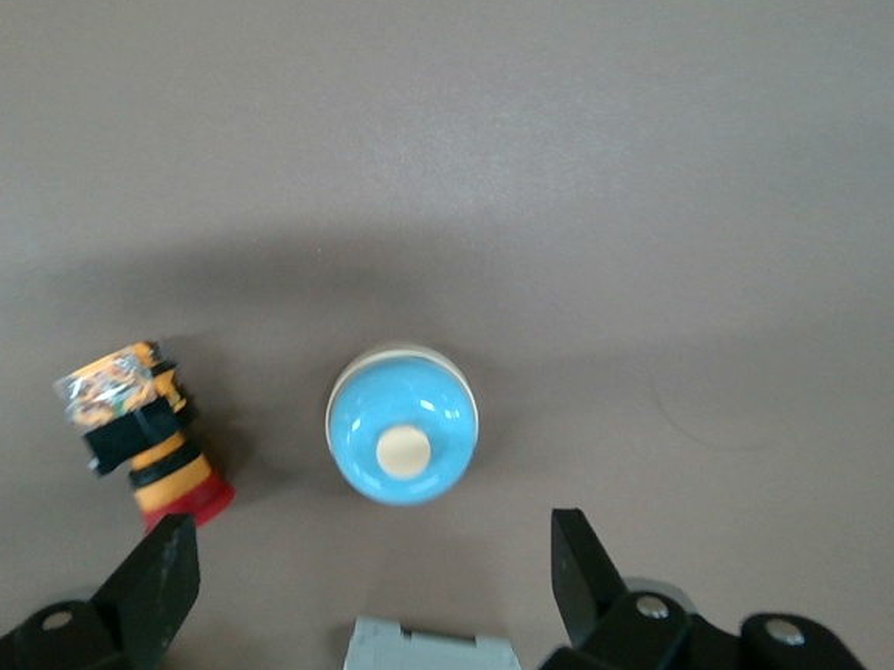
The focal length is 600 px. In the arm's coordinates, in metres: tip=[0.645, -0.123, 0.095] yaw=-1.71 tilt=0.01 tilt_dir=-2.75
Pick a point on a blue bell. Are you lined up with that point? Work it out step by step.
Blue bell: at (402, 427)
Where the gripper would land: (381, 448)
Offset right in the picture ≈ 0.008 m
Offset up in the picture ≈ 0.007 m
Picture right, in the arm's axes = (cos(yaw), sin(yaw)) = (cos(-1.71), sin(-1.71)) = (-0.139, -0.990)
Picture up, in the arm's axes = (-sin(yaw), cos(yaw)) = (0.990, -0.139)
Move = offset right · picture right + offset up · picture up = 0.008 · (-0.139, -0.990) + 0.007 · (0.990, -0.139) = (0.006, -0.009) m
New position = tip + move = (0.645, -0.123) + (0.006, -0.009) = (0.651, -0.132) m
Distance to move = √(0.006² + (-0.009)²) = 0.011 m
Lined up (within 0.02 m)? 0.011 < 0.02, so yes
